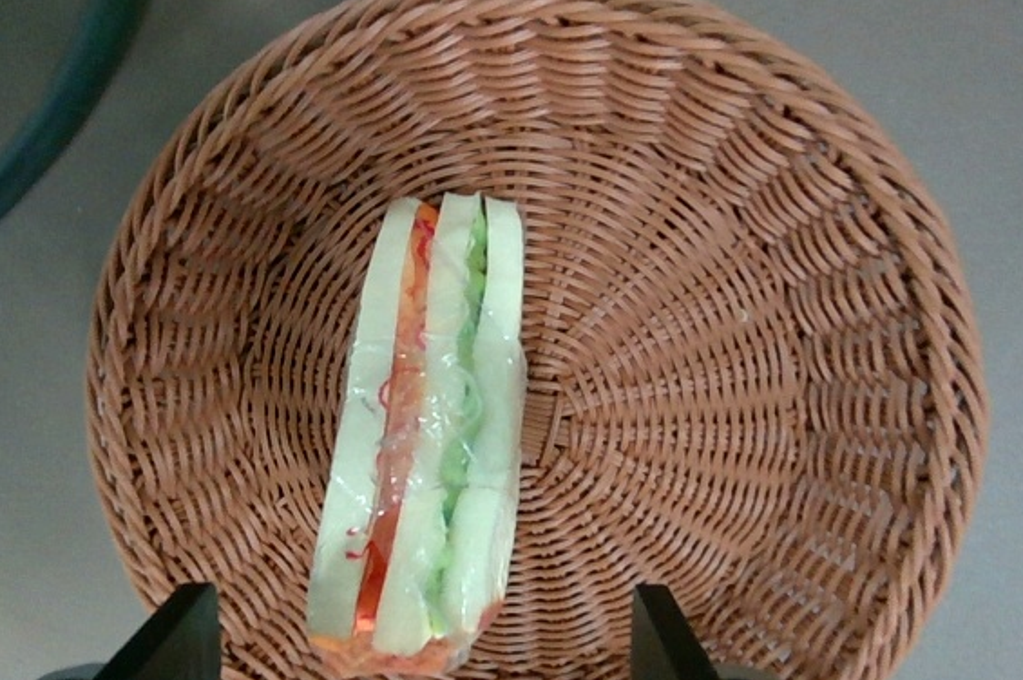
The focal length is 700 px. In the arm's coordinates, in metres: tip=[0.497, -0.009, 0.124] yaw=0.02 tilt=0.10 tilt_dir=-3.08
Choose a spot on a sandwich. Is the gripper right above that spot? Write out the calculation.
Sandwich: at (424, 443)
Where the gripper would land: (434, 584)
Error right in the picture ≈ -0.006 m
Error up in the picture ≈ 0.028 m
Picture right, in the arm's axes = (cos(yaw), sin(yaw)) = (cos(0.02), sin(0.02)) = (1.000, 0.020)
Picture up, in the arm's axes = (-sin(yaw), cos(yaw)) = (-0.020, 1.000)
Move = error right × picture right + error up × picture up = -0.006 × (1.000, 0.020) + 0.028 × (-0.020, 1.000) = (-0.007, 0.028) m
Goal = tip + move = (0.497, -0.009) + (-0.007, 0.028) = (0.490, 0.019) m
Length of the move = √((-0.007)² + 0.028²) = 0.029 m
Lined up (within 0.02 m)? 0.029 ≥ 0.02, so no
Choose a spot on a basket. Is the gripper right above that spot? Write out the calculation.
Basket: at (770, 198)
Where the gripper would land: (434, 584)
Error right in the picture ≈ 0.100 m
Error up in the picture ≈ 0.094 m
Picture right, in the arm's axes = (cos(yaw), sin(yaw)) = (cos(0.02), sin(0.02)) = (1.000, 0.020)
Picture up, in the arm's axes = (-sin(yaw), cos(yaw)) = (-0.020, 1.000)
Move = error right × picture right + error up × picture up = 0.100 × (1.000, 0.020) + 0.094 × (-0.020, 1.000) = (0.098, 0.096) m
Goal = tip + move = (0.497, -0.009) + (0.098, 0.096) = (0.595, 0.087) m
Length of the move = √(0.098² + 0.096²) = 0.137 m
Lined up (within 0.02 m)? 0.137 ≥ 0.02, so no
